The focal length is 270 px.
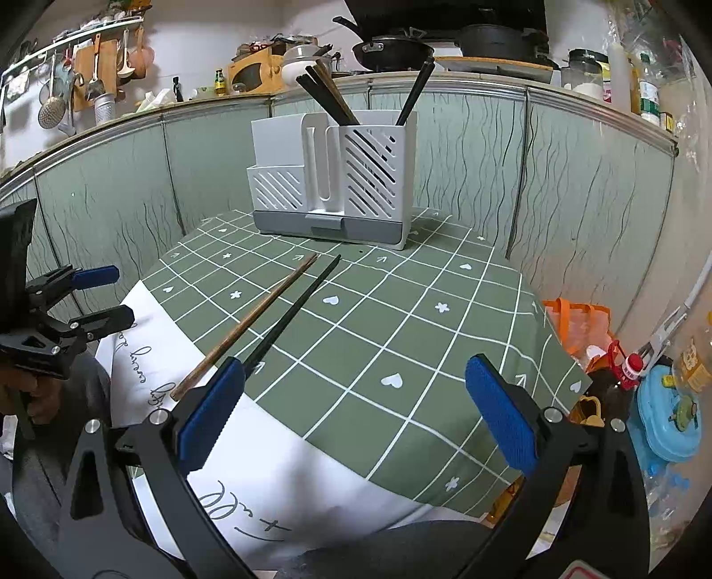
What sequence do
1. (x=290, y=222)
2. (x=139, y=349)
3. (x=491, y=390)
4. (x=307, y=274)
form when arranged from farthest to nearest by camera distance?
1. (x=290, y=222)
2. (x=307, y=274)
3. (x=139, y=349)
4. (x=491, y=390)

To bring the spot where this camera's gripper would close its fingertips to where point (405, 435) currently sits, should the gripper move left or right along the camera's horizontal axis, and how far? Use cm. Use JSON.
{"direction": "right", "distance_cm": 3.2}

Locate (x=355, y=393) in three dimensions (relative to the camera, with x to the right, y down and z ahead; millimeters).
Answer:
(2, 77, 184)

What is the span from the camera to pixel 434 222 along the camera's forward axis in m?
0.443

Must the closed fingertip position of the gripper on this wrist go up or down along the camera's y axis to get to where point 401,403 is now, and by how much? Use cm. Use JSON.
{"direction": "down", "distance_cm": 4.5}

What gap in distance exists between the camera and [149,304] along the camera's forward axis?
27.1cm

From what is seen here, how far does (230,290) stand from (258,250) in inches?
3.72

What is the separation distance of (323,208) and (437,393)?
290 millimetres

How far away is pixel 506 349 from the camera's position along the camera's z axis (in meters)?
0.203

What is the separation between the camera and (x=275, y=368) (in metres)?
0.204

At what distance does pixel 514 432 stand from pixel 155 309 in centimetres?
35.0

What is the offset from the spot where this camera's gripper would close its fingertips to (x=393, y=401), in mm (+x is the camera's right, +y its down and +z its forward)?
(27, 45, 47)

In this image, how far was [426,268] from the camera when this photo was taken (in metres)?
0.324

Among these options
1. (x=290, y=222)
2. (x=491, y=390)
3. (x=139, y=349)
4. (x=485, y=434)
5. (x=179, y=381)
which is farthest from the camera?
(x=290, y=222)

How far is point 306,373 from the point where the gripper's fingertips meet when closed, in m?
0.086

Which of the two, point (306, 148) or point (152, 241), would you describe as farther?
point (152, 241)

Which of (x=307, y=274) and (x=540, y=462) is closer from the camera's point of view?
(x=540, y=462)

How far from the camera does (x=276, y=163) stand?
14.45 inches

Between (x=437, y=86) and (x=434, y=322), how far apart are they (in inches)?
25.48

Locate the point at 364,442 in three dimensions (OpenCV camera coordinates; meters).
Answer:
(0.007, 0.099, 0.151)

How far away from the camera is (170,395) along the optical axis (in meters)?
0.170

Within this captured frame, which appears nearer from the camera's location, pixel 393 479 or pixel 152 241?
pixel 393 479

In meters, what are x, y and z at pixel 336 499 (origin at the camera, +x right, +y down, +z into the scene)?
(-0.010, 0.128, 0.127)

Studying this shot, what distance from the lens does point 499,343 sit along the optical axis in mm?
210

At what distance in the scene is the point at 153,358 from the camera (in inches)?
8.02

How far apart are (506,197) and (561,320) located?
33.4 centimetres

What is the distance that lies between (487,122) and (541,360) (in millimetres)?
595
